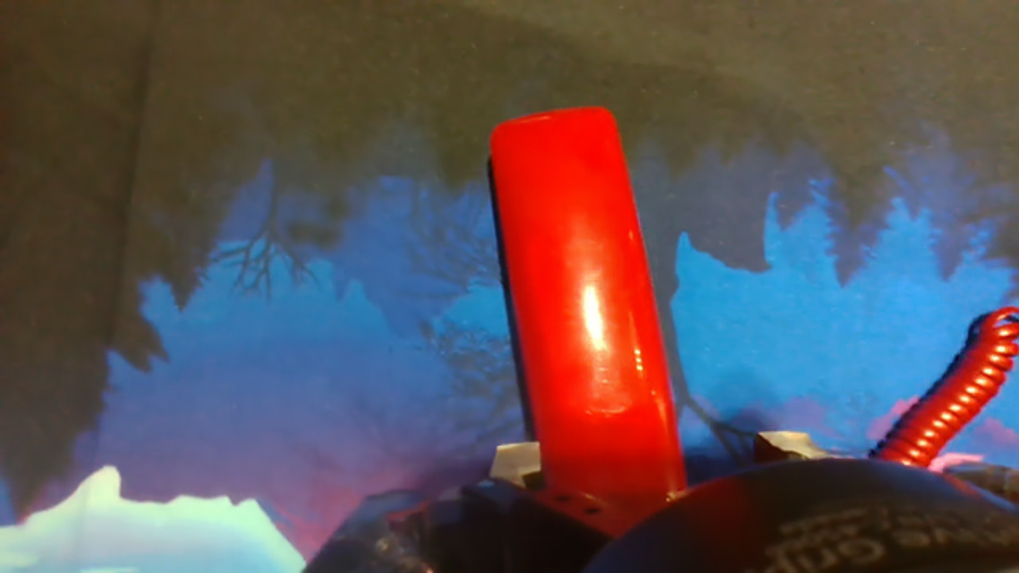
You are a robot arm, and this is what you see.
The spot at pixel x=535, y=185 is 0.033 m above the tabletop.
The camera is 0.281 m above the tabletop.
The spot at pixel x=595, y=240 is 0.036 m above the tabletop.
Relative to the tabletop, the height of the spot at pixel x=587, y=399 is 0.039 m.
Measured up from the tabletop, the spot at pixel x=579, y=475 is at 0.040 m.
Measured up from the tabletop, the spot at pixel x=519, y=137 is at 0.029 m.
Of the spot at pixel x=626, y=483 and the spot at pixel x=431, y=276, the spot at pixel x=626, y=483 is higher.
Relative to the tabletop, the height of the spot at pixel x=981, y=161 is 0.000 m.
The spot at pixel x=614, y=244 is 0.036 m above the tabletop.
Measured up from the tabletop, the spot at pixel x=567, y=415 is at 0.039 m.
